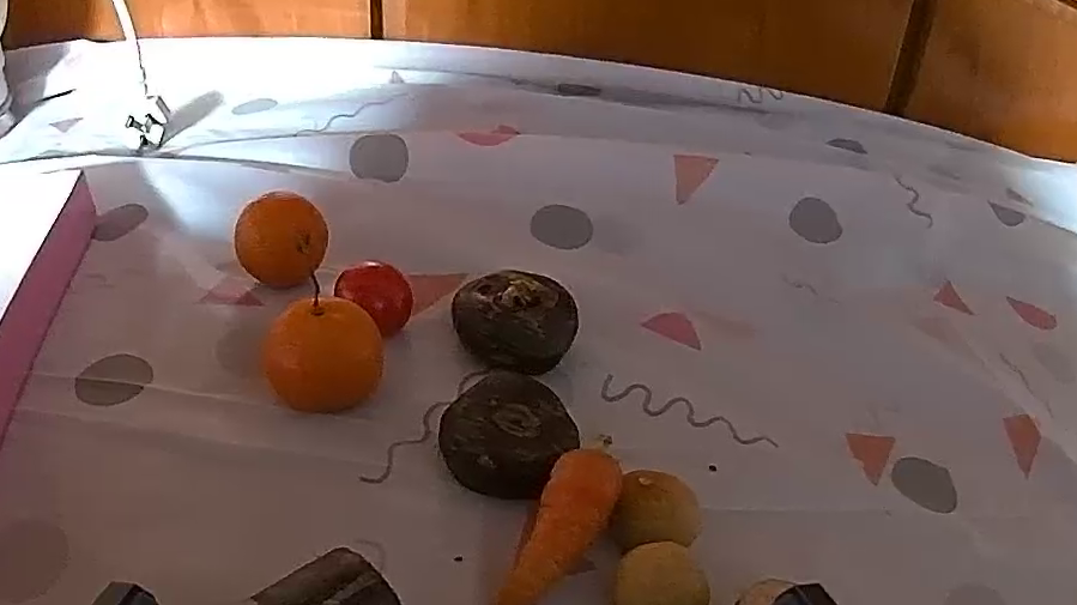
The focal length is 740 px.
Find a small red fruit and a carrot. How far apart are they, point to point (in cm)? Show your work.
Small red fruit: pixel (375, 286), depth ≈ 27.6 cm
Carrot: pixel (582, 492), depth ≈ 20.2 cm
Gap in the image plane ≈ 9.3 cm
Depth gap = 27.6 − 20.2 = 7.4 cm
Distance = √(gap in the image plane² + depth gap²) = √(9.3² + 7.4²) = 11.9 cm
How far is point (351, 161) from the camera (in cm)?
37.1
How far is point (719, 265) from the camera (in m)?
0.334
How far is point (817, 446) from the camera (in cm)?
25.1
